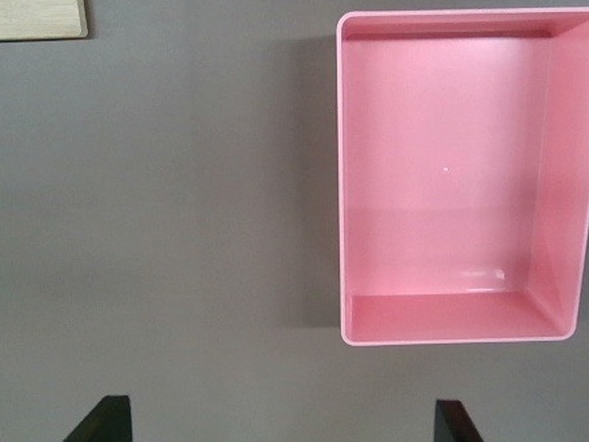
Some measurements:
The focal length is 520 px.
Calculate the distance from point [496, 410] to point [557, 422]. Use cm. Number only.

8.5

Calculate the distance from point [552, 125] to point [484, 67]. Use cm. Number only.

9.6

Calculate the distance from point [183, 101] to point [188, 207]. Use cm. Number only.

11.8

